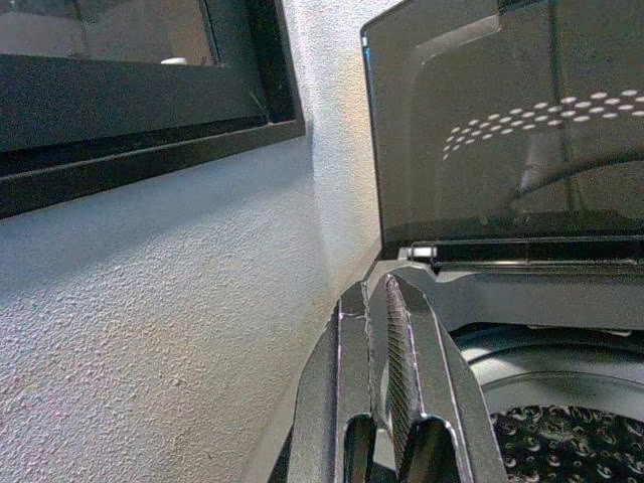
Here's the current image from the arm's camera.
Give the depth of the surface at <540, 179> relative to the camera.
44.9 cm

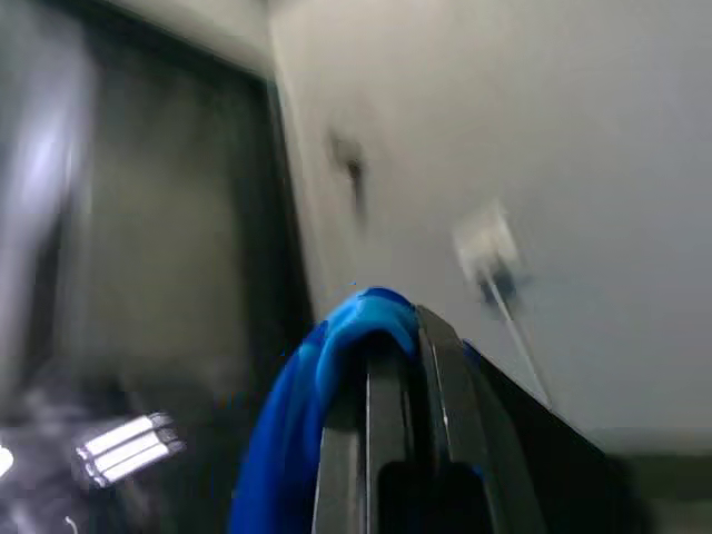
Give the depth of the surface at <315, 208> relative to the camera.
90.0 cm

